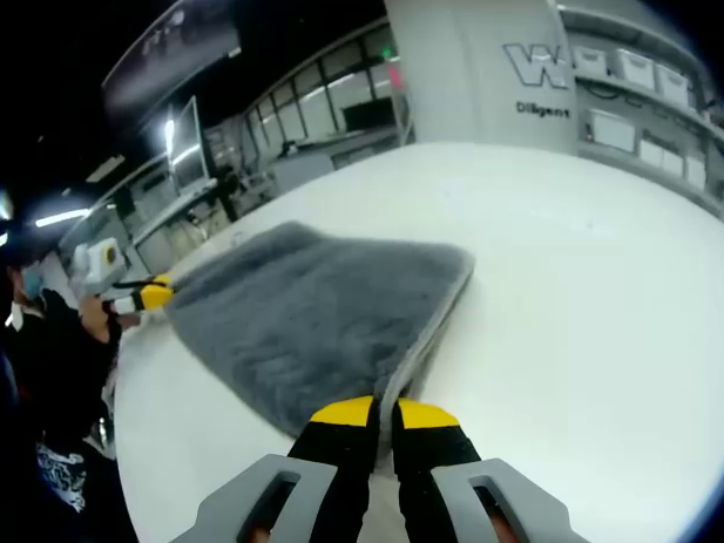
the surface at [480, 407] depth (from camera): 11.7 cm
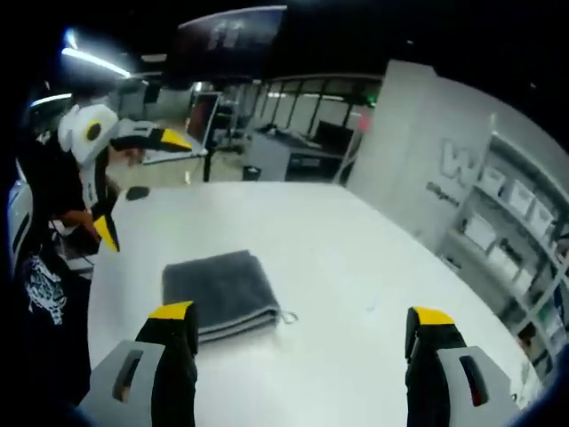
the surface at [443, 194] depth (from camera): 189.0 cm
